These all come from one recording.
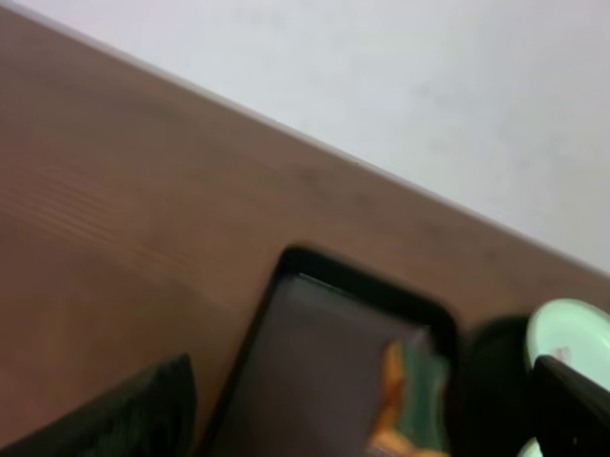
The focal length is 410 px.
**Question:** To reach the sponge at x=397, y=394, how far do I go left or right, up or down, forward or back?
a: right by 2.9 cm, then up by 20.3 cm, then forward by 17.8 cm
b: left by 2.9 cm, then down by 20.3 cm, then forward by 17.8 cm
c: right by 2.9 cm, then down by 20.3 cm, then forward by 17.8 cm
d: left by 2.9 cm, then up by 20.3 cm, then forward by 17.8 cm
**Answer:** c

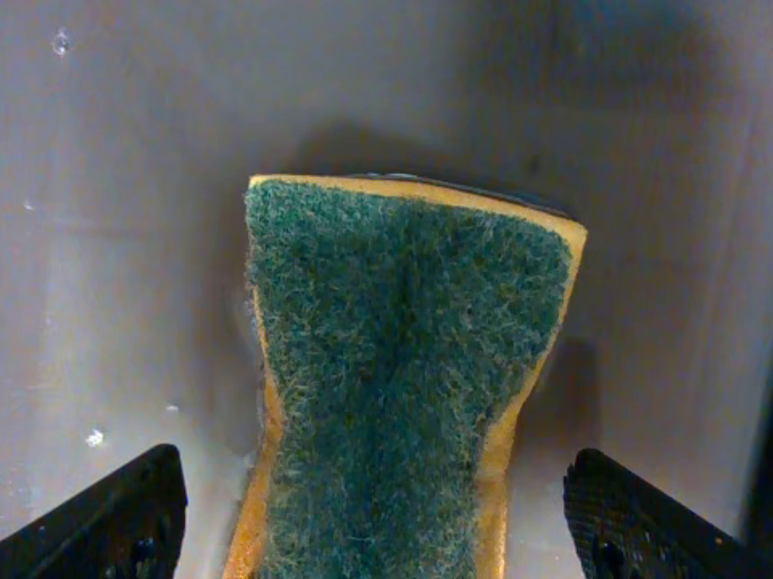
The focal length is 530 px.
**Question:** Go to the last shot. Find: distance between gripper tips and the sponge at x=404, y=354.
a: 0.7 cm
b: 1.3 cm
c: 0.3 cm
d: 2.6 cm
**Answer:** d

